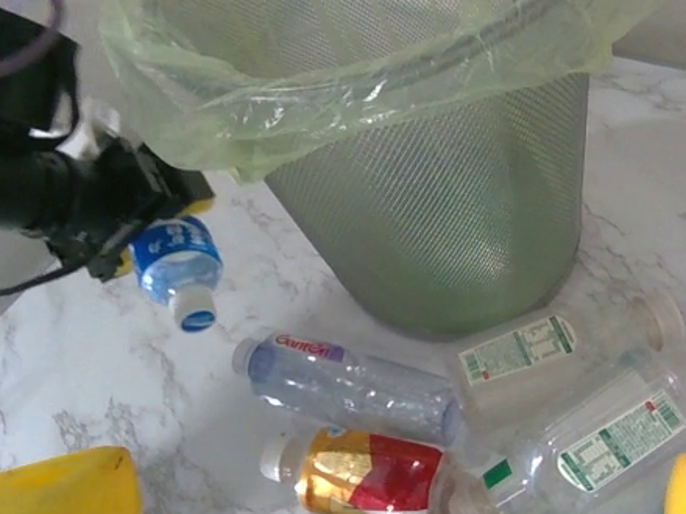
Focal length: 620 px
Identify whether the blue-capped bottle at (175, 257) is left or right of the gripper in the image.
Left.

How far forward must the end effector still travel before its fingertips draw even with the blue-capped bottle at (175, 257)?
13.0 inches.

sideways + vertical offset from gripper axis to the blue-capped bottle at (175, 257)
Left 6.6 inches, then down 4.8 inches.

